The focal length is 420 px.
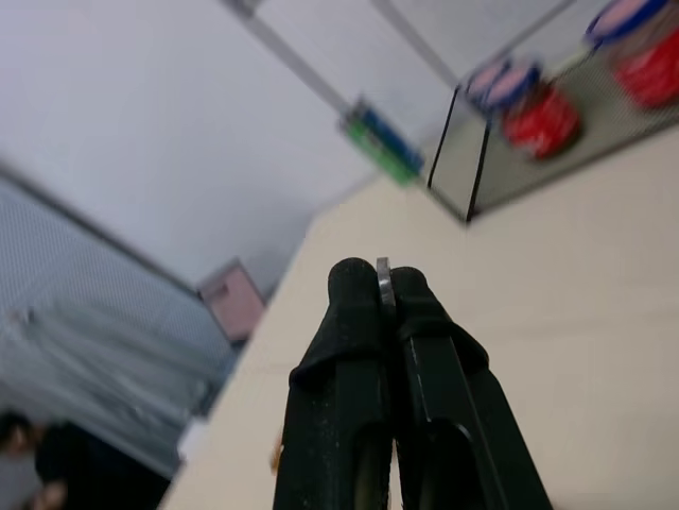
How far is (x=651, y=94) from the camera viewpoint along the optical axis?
1.032 ft

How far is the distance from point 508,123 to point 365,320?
38.2 centimetres

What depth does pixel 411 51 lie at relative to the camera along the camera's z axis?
22.58 inches

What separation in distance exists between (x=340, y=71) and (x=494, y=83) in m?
0.298

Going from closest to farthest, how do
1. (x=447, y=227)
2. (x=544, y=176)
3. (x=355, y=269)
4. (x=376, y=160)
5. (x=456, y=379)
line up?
(x=456, y=379) < (x=355, y=269) < (x=544, y=176) < (x=447, y=227) < (x=376, y=160)

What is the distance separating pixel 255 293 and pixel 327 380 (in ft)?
3.240

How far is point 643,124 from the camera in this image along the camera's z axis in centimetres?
33.5

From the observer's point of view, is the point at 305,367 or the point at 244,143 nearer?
the point at 305,367

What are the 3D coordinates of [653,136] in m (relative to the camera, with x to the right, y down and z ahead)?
(0.249, -0.094, 0.324)

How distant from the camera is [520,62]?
1.282 feet

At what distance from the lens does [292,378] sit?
0.068m

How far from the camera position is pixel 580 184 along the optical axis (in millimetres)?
353

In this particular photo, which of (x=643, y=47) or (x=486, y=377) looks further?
(x=643, y=47)

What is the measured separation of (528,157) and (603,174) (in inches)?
3.51

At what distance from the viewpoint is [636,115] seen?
1.142 ft

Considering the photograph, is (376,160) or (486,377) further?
(376,160)

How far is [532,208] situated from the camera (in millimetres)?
382

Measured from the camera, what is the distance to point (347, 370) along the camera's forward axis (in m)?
0.061

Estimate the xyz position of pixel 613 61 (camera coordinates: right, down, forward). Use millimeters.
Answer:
(211, -148, 314)

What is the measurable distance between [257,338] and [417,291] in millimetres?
676

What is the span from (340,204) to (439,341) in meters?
0.765

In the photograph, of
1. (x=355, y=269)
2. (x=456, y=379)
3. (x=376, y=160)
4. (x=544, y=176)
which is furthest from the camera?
(x=376, y=160)

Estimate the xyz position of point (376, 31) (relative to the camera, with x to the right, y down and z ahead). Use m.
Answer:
(0.057, -0.308, 0.571)
